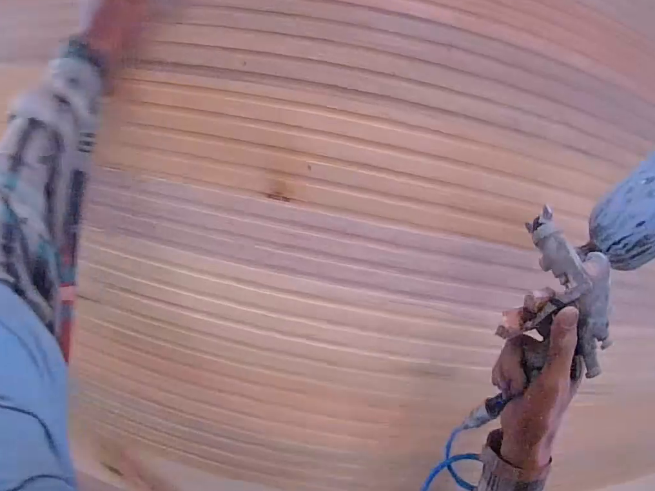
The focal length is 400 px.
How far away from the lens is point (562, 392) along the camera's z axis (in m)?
0.27

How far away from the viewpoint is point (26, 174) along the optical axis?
0.769 ft

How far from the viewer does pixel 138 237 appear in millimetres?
385

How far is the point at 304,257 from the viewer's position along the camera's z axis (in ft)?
1.27

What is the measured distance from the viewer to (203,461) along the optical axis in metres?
0.45

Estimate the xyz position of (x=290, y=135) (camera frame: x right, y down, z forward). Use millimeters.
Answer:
(-35, -105, 367)

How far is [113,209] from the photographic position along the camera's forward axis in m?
0.38

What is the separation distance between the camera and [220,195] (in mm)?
378

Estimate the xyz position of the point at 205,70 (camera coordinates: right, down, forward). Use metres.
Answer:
(-0.119, -0.172, 0.350)

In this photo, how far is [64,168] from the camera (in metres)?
0.27

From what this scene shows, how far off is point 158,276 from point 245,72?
0.751ft

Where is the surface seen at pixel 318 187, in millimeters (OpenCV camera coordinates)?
(-8, -55, 377)

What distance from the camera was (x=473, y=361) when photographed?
407mm
